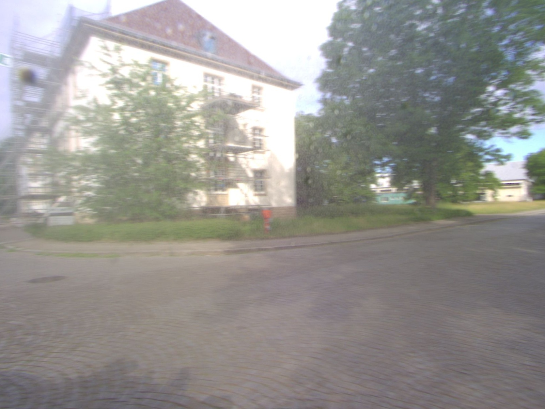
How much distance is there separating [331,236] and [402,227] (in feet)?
19.4

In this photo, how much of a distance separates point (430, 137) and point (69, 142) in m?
27.9

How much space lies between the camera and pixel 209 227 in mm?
13581

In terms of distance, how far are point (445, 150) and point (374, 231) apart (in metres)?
11.6

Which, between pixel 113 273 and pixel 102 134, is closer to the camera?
pixel 113 273

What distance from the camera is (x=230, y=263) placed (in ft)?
28.5

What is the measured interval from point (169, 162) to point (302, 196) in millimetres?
30120

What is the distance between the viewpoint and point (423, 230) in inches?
655

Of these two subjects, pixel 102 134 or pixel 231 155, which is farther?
pixel 231 155

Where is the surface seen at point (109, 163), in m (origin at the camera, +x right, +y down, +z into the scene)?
(-7.56, -1.81, 15.75)

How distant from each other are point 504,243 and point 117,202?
17677 mm

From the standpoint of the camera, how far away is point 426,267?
723 cm

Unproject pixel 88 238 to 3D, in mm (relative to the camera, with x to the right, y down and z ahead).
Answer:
(-7704, 1349, 14190)

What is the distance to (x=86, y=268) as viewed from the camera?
8592mm

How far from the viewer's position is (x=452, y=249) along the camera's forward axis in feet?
32.1

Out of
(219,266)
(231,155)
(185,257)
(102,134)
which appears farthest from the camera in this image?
(231,155)

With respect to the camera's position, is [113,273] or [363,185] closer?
[113,273]

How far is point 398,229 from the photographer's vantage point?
16976 mm

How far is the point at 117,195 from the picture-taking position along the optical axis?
15436 mm

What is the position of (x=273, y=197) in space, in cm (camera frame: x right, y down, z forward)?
(5, -58, 2979)

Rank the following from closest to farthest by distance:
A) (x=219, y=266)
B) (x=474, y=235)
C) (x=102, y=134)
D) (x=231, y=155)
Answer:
(x=219, y=266), (x=474, y=235), (x=102, y=134), (x=231, y=155)

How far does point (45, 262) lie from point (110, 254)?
205 cm

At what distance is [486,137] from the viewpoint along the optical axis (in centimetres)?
2677
